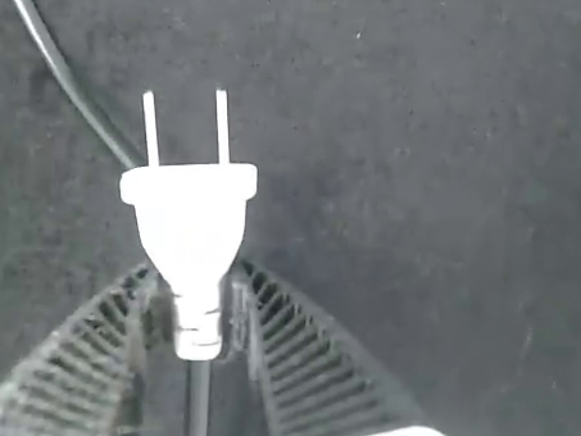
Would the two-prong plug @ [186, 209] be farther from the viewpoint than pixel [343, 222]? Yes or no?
no

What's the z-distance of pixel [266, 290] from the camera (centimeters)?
11.8

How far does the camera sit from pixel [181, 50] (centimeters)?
15.9

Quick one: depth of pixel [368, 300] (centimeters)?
16.1

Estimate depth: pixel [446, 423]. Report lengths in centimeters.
16.2

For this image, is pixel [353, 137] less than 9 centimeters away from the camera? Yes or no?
no

